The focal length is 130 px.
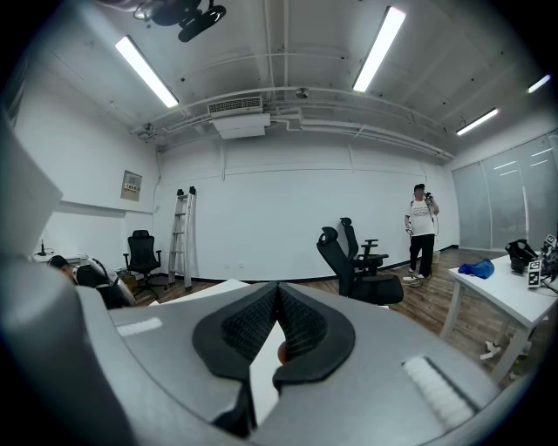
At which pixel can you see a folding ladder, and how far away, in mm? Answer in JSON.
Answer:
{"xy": [185, 235], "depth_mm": 6137}

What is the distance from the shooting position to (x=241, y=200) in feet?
21.219

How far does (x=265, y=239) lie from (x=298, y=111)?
19.687 ft

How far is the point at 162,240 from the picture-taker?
277.12 inches

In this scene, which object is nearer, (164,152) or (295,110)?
(295,110)

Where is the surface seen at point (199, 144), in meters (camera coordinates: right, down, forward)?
(-4.309, -4.969, 6.855)

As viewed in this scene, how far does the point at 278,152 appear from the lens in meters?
6.249

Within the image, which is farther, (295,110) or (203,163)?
(203,163)

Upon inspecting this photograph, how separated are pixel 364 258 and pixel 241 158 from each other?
730.6 centimetres

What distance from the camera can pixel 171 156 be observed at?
7.083 metres

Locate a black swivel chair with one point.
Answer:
[352,260]

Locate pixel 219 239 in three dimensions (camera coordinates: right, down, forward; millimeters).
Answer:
(-2607, 717, 6623)

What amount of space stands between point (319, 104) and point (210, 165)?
247.48 inches

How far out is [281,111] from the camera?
4770 mm

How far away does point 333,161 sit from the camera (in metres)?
5.860

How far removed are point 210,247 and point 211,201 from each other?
8.059 feet

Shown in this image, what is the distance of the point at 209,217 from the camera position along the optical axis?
6698 mm

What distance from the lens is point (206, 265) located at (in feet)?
22.160

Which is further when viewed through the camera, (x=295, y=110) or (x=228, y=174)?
(x=228, y=174)
